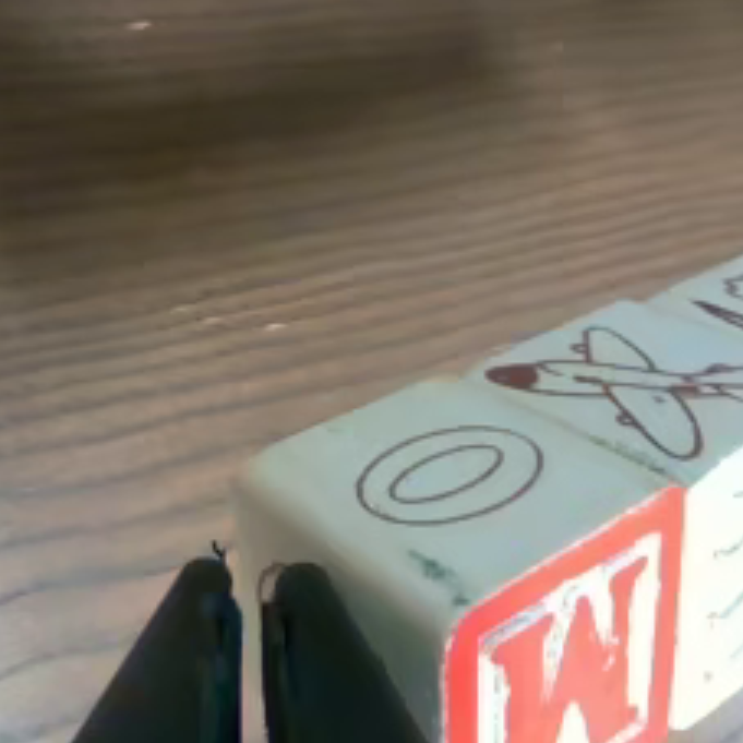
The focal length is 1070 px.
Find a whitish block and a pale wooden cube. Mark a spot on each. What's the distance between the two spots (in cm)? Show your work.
Whitish block: at (492, 535), depth ≈ 9.2 cm
Pale wooden cube: at (711, 407), depth ≈ 10.9 cm
Offset in the image plane ≈ 2.8 cm
Depth offset = 10.9 - 9.2 = 1.7 cm
Distance = sqrt(offset in the image plane^2 + depth offset^2) = sqrt(2.8^2 + 1.7^2) = 3.3 cm
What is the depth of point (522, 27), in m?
0.235
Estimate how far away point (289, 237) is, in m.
0.198
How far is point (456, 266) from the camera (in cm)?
22.3
